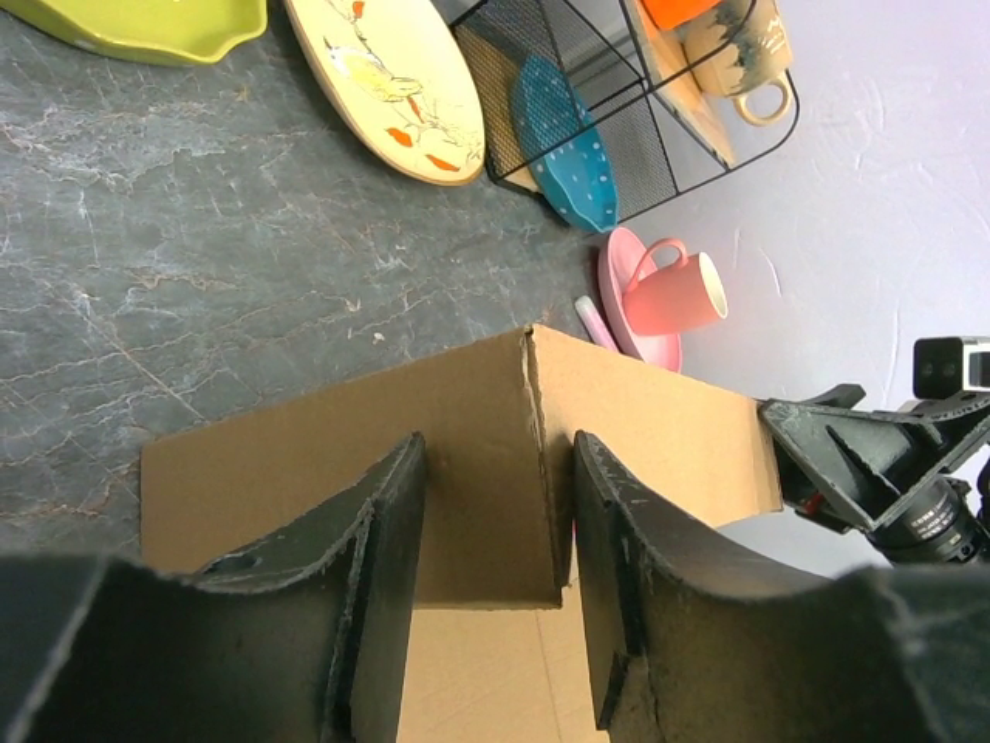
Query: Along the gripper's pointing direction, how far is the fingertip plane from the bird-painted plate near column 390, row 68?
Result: approximately 37.7 centimeters
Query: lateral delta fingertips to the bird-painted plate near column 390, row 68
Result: left by 8.1 centimeters
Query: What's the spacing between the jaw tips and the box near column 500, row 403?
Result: approximately 1.5 centimeters
